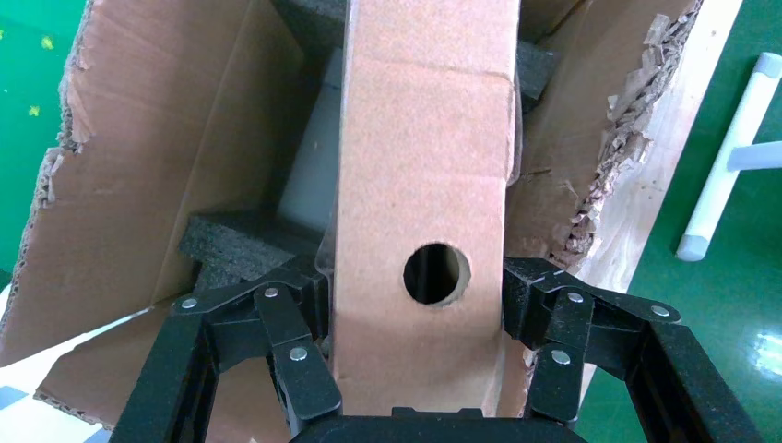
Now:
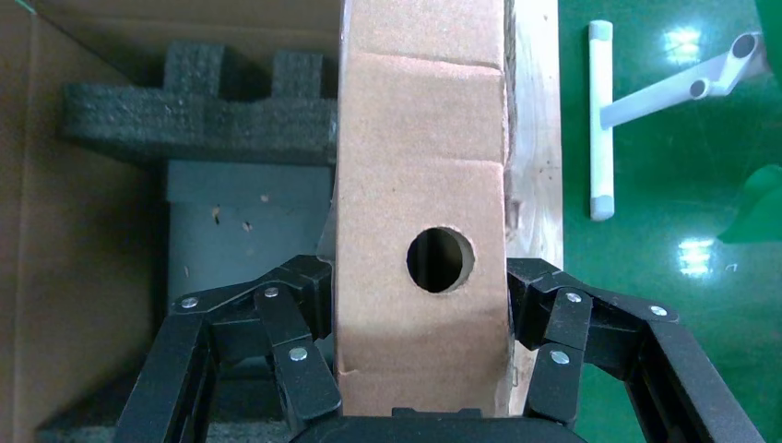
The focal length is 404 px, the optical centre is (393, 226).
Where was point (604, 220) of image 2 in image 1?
[689, 261]
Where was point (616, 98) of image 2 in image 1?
[757, 141]
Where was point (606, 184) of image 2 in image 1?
[707, 226]
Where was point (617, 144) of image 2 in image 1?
[737, 191]
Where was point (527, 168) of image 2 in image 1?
[630, 180]
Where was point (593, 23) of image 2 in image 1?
[766, 55]
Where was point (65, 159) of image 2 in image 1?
[268, 20]
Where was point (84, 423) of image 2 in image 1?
[221, 225]
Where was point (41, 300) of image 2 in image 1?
[222, 122]
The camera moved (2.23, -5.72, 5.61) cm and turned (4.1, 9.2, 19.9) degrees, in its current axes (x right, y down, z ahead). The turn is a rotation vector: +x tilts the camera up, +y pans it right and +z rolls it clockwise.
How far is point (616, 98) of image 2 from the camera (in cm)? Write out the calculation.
Match in image 1: (757, 141)
Lens distortion: small
Corrected for the turn = (757, 141) rotated by (-4.1, -9.2, -19.9) degrees = (611, 85)
Shift in y = 85 - 98 = -13 px
Pixels from centre = 85 - 226 = -141 px
Depth = (focal length * move down - pixels from centre * move ahead) / shift = (404 * (-5.72) - (-141) * 5.61) / (-13) = (-2310.88 - (-791.01)) / (-13) = -1519.87 / (-13) = 116.9 cm
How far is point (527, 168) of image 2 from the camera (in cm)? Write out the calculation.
Match in image 1: (630, 180)
Lens distortion: small
Corrected for the turn = (630, 180) rotated by (-4.1, -9.2, -19.9) degrees = (527, 150)
Shift in y = 150 - 168 = -18 px
Pixels from centre = 150 - 226 = -76 px
Depth = (focal length * move down - pixels from centre * move ahead) / shift = (404 * (-5.72) - (-76) * 5.61) / (-18) = (-2310.88 - (-426.36)) / (-18) = -1884.52 / (-18) = 104.7 cm
